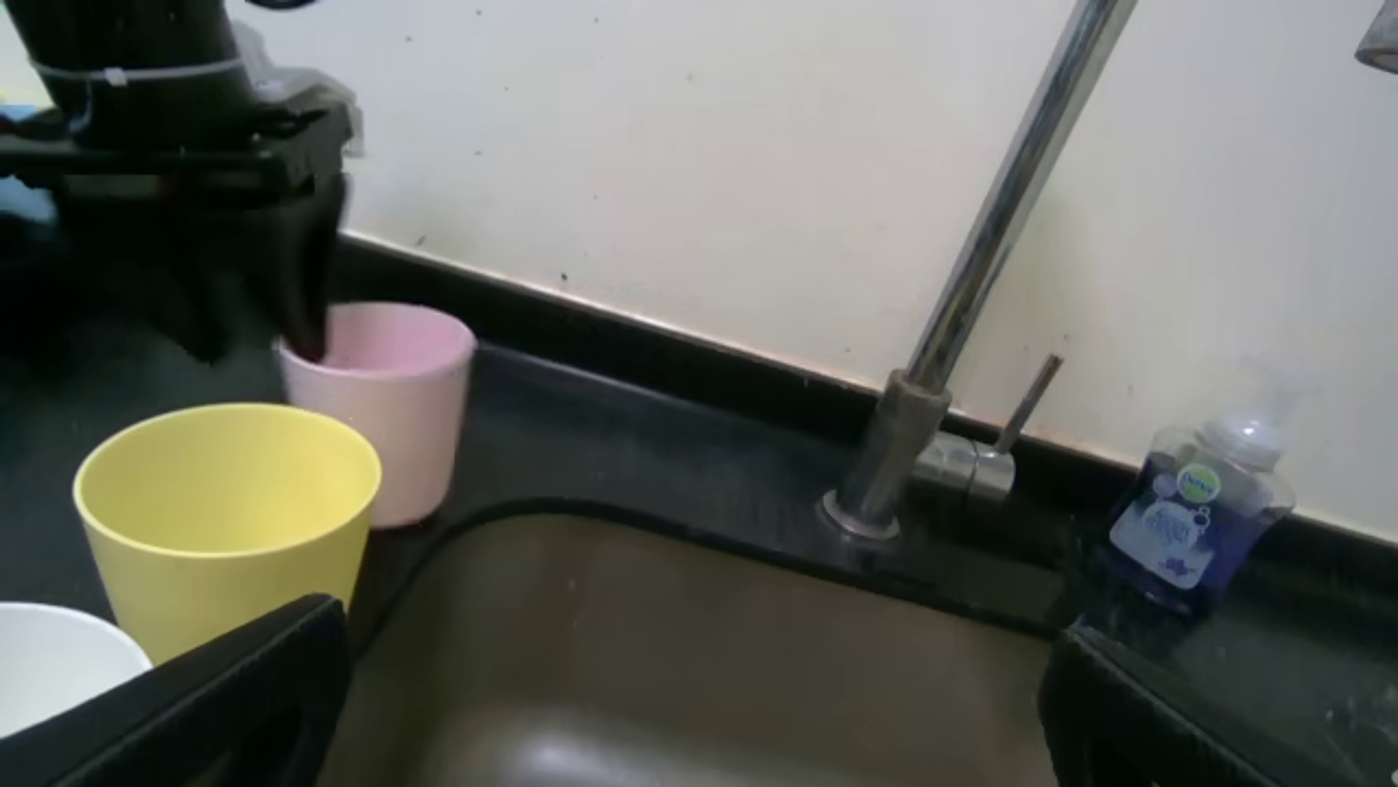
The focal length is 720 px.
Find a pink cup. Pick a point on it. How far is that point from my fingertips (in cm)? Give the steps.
Where the fingertips would meet: pixel (698, 654), depth ≈ 9.7 cm
Pink cup: pixel (396, 405), depth ≈ 29.2 cm
Ahead = object depth − fingertip depth = 29.2 − 9.7 = 19.5 cm
Right of the fingertips ≈ -12.3 cm
Down from the fingertips ≈ -3.3 cm
Distance = √(ahead² + right² + down²) = √(19.5² + (-12.3)² + (-3.3)²) = 23.3 cm
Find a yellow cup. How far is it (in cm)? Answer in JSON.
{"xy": [230, 525], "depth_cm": 25.4}
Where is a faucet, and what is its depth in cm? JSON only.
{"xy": [962, 329], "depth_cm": 39.8}
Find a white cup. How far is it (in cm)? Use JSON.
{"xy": [55, 665], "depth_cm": 20.3}
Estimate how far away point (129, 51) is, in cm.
21.3
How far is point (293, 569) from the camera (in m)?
0.208
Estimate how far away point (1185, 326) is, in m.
0.512
